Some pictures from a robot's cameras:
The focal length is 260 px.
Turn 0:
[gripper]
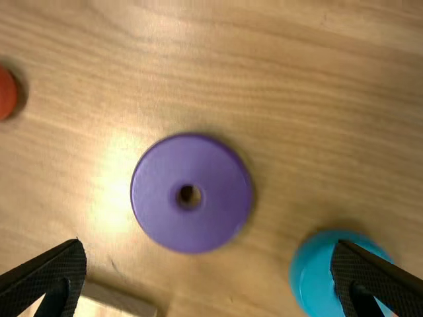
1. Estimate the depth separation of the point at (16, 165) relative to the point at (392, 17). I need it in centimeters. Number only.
4
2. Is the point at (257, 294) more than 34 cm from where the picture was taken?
no
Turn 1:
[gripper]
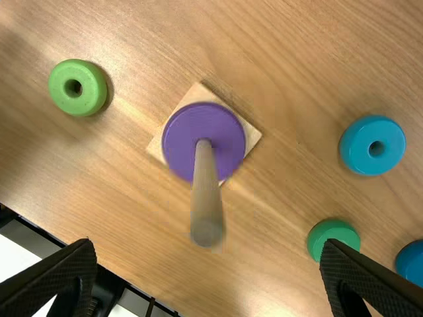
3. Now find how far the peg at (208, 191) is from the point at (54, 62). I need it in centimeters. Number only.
23
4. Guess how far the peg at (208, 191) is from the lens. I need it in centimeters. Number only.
13
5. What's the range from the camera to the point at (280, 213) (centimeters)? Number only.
30
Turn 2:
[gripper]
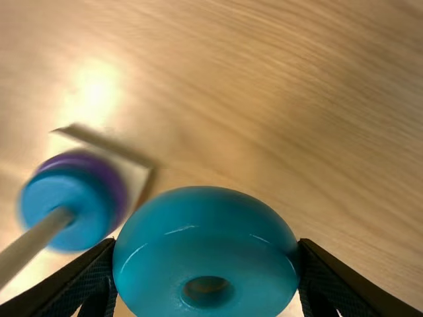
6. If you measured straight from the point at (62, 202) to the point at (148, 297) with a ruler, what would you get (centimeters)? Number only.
13
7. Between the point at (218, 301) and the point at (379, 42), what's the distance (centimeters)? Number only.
23
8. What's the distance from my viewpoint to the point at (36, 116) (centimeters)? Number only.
22
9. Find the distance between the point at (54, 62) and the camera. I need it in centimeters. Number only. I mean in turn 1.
25
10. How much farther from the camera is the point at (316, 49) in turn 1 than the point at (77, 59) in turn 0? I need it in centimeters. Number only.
7
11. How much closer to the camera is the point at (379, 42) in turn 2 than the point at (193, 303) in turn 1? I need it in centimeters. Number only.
13
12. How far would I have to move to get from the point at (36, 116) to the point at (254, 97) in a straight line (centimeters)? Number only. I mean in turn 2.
19
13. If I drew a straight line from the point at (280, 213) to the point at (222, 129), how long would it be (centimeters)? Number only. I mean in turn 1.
13
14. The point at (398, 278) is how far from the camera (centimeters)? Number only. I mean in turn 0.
6
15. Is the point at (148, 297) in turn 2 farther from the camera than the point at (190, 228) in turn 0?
no
